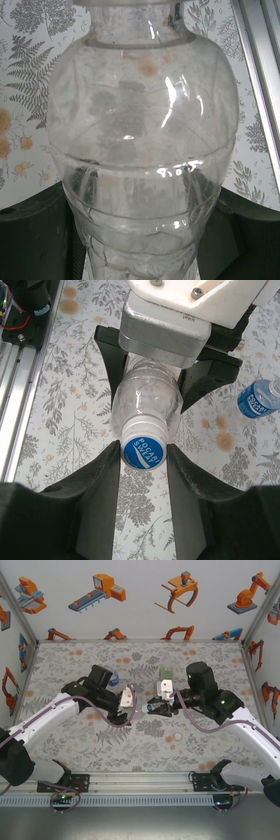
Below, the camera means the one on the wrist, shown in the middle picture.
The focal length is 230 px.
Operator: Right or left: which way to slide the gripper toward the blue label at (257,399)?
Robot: Right
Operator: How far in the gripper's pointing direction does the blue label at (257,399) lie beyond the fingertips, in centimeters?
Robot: Around 19 cm
